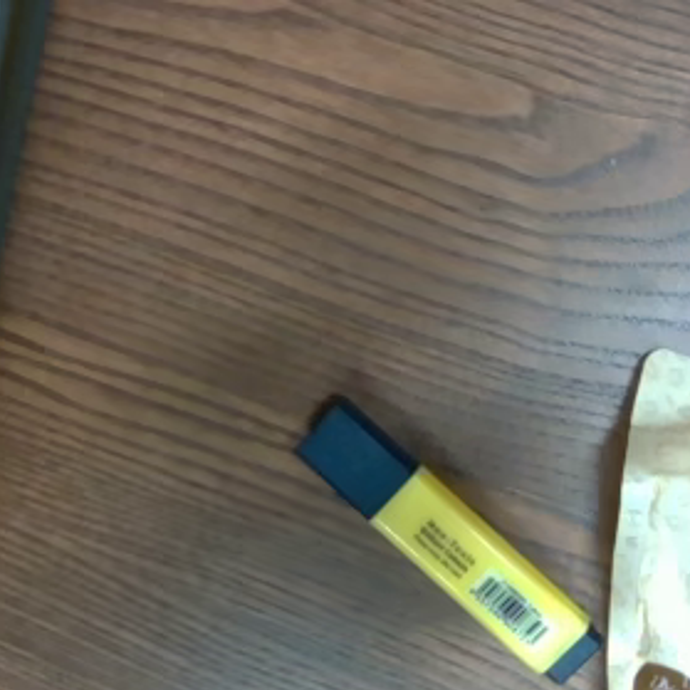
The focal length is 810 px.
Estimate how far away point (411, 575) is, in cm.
27.2
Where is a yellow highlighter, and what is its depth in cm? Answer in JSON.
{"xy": [354, 456], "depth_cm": 25.1}
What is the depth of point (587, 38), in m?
0.24
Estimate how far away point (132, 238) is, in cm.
26.5
